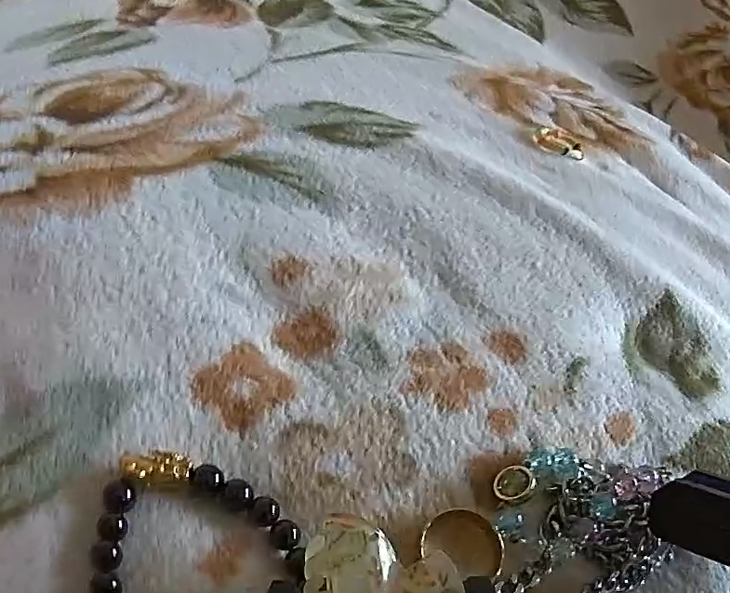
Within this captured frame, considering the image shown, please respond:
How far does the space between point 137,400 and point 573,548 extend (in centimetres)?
12.5

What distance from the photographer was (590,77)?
0.452 meters

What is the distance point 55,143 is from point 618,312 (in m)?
0.232

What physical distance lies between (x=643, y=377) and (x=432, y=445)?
0.091m

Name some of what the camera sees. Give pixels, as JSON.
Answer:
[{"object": "dark bead bracelet", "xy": [130, 549]}, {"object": "gold ring", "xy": [465, 545]}]

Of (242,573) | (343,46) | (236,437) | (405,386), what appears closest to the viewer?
(242,573)

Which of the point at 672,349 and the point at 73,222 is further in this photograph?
the point at 672,349

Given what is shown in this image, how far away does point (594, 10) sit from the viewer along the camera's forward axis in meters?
0.484

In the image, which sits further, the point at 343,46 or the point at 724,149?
the point at 724,149

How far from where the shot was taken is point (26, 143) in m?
0.203

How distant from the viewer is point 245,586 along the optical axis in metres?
0.118

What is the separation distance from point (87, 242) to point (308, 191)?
81 mm

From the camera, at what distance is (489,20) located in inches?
17.28

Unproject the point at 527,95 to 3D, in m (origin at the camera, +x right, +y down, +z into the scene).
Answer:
(0.098, -0.131, 0.338)

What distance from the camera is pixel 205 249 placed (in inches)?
7.20

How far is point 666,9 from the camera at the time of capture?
0.479 meters

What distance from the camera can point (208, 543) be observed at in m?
0.123

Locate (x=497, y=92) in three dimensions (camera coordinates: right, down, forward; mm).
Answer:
(77, -127, 329)
